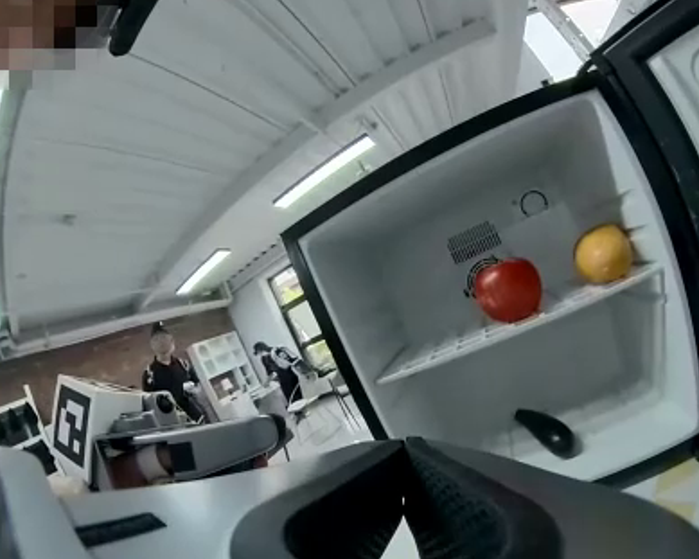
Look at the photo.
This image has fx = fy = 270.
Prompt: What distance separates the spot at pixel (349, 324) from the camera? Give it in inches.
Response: 13.1 inches

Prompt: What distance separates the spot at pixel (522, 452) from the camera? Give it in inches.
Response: 11.8 inches

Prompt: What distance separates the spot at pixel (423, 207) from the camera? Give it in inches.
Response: 14.6 inches

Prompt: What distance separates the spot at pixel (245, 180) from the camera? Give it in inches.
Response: 105.8 inches

